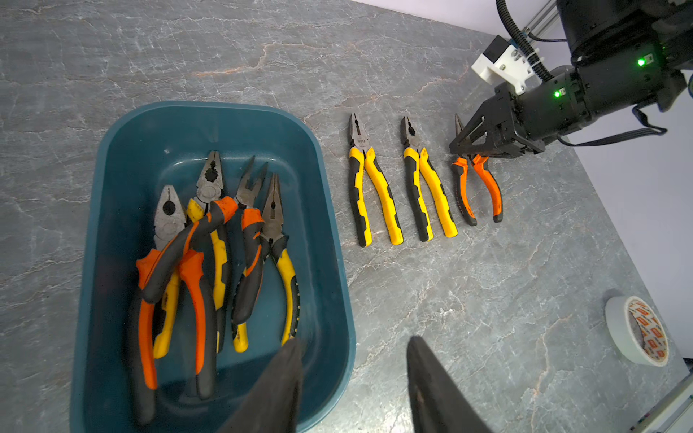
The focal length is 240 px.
How far are the pincers' tips from the teal storage box at (x=329, y=210), in cm? A rough figure will do. Number only.

13

